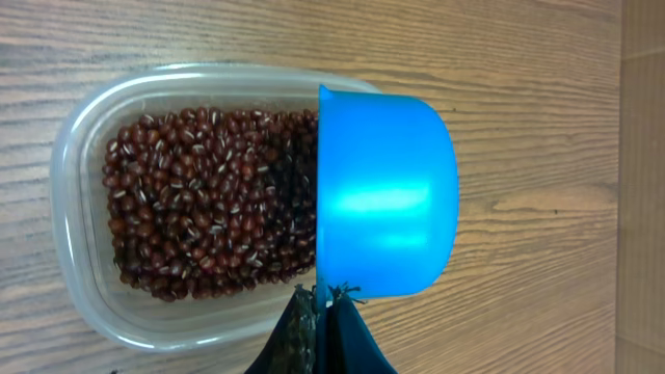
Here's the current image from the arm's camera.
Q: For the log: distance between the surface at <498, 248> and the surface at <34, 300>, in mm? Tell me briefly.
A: I get 362 millimetres.
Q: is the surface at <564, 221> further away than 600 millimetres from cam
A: no
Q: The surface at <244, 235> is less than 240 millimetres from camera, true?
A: yes
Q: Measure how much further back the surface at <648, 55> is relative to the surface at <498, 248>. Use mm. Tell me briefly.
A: About 70 millimetres.
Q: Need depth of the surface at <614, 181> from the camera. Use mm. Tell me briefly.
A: Maybe 440 millimetres.
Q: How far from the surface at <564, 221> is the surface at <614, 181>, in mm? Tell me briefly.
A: Roughly 122 millimetres.
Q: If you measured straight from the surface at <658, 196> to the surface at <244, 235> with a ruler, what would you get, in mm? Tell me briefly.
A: Best guess: 516 millimetres.
